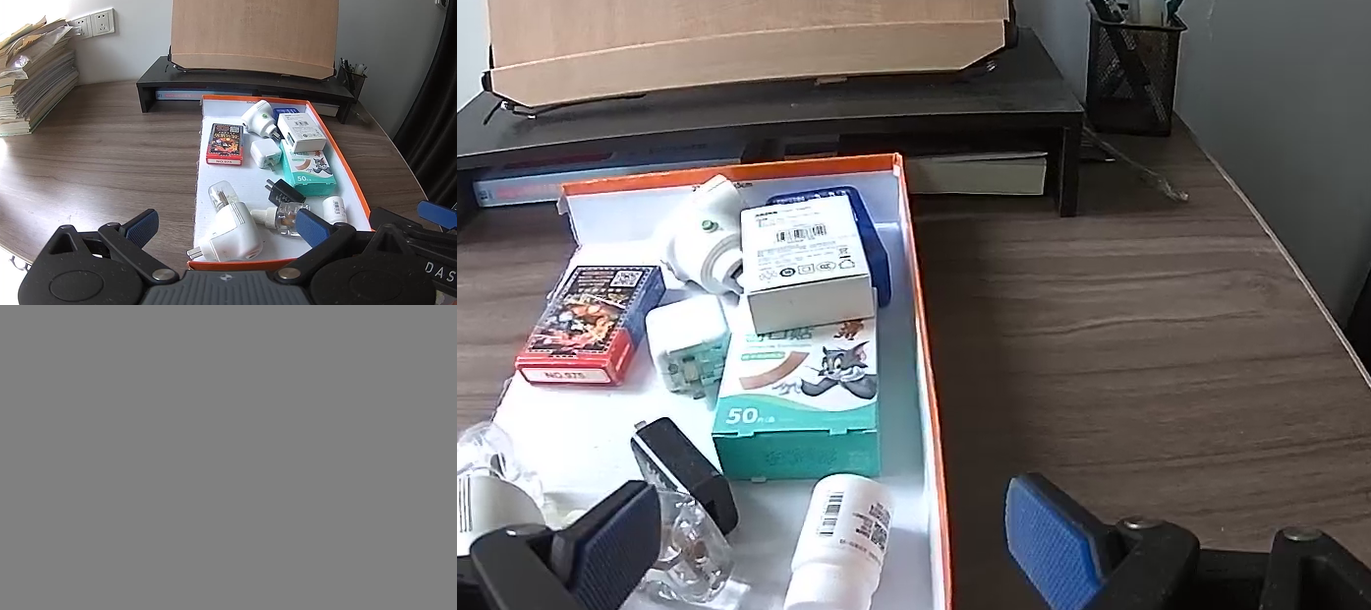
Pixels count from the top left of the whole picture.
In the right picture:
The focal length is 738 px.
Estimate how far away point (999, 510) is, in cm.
29.3
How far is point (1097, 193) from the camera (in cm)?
49.1
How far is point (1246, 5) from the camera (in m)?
0.559
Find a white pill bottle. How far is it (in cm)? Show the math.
Pixel: (841, 554)
Endpoints: (796, 544), (883, 570)
Size in pixels = √((883 − 796)² + (570 − 544)²) = 91 px
Physical size ≈ 3.2 cm
Distance = focal length × physical size / size in pixels = 738 × 3.2 / 91 = 26.0 cm
